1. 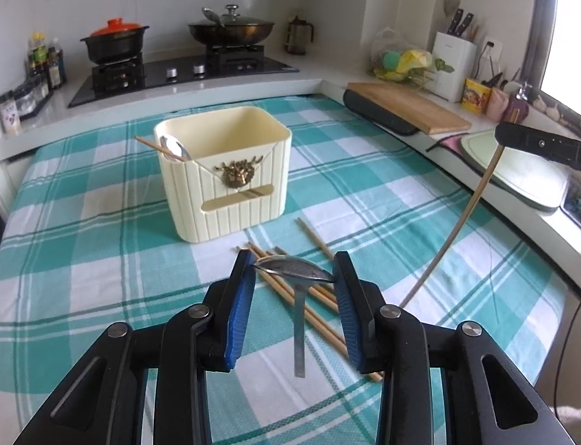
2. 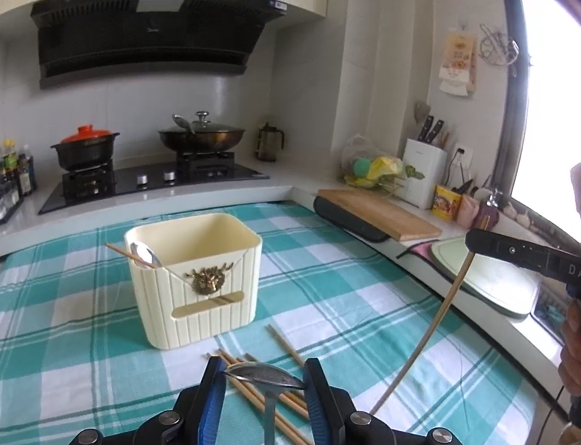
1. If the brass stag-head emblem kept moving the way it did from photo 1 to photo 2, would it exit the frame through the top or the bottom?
the bottom
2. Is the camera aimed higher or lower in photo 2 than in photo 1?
higher
